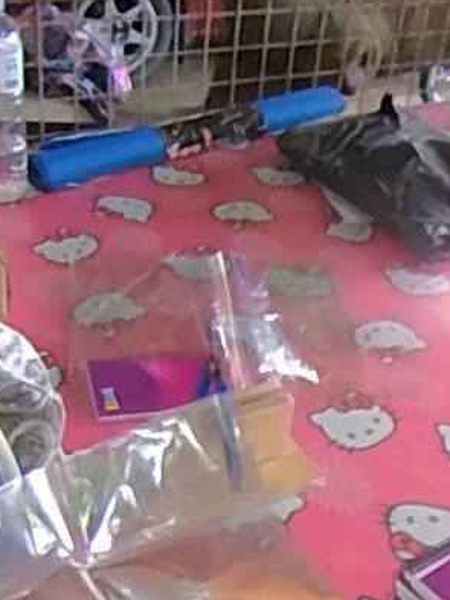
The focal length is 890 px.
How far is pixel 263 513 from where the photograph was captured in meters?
0.75

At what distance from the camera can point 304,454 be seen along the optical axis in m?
0.81

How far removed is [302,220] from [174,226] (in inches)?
6.99

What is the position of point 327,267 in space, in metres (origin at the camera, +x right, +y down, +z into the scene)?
(0.130, -0.041, 1.142)

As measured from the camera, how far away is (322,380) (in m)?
0.91

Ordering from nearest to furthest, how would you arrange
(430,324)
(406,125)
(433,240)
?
(430,324), (433,240), (406,125)

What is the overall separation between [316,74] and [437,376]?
78.5 cm

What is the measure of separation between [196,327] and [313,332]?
13.3 centimetres

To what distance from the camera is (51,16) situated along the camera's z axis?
1.60m

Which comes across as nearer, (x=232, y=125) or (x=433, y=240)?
(x=433, y=240)

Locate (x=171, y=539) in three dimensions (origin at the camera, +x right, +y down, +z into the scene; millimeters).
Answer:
(-43, 191, 708)

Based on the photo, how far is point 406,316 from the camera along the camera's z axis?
104.5 cm

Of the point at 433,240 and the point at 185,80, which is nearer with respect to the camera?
the point at 433,240

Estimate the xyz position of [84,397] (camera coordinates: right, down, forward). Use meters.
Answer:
(-0.136, 0.095, 0.859)

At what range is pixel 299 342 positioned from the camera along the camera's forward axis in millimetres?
969

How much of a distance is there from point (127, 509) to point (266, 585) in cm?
12.5

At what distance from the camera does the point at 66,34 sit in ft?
5.33

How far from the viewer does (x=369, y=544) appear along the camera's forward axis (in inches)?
29.33

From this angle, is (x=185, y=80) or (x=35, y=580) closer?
(x=35, y=580)

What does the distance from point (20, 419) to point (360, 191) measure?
0.72 metres

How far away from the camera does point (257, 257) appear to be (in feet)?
3.78

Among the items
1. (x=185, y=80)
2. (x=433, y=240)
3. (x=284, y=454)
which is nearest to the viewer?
(x=284, y=454)

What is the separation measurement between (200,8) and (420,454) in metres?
0.83
